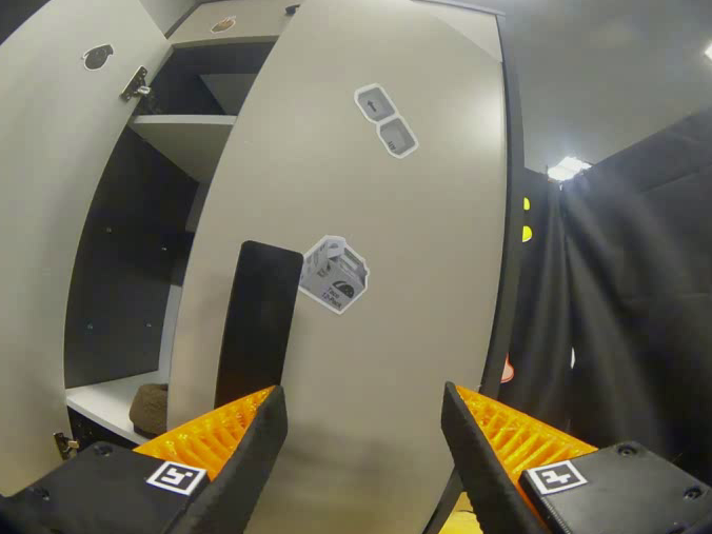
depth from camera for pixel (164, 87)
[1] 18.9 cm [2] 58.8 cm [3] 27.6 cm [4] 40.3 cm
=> [4]
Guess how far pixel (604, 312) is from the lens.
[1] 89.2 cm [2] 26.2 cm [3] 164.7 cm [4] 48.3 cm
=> [1]
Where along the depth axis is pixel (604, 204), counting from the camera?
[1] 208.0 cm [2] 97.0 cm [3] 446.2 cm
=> [2]
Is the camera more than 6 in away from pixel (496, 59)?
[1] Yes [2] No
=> [1]
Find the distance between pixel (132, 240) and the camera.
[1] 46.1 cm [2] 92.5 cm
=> [1]
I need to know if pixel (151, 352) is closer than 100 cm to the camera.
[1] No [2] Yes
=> [2]
